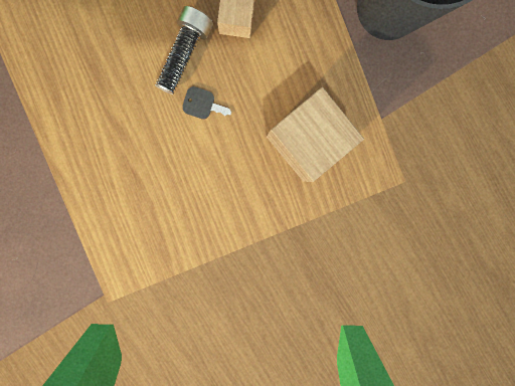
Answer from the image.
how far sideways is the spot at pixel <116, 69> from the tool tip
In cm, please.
13.3 centimeters left
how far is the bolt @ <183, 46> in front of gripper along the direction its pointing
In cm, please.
Approx. 29.6 centimeters
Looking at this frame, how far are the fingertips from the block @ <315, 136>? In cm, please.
Approx. 24.1 centimeters
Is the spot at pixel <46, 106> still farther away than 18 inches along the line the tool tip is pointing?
No
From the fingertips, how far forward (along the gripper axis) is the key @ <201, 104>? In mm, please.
Approx. 293 millimeters
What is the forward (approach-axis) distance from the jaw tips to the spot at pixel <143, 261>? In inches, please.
Approx. 8.8 inches
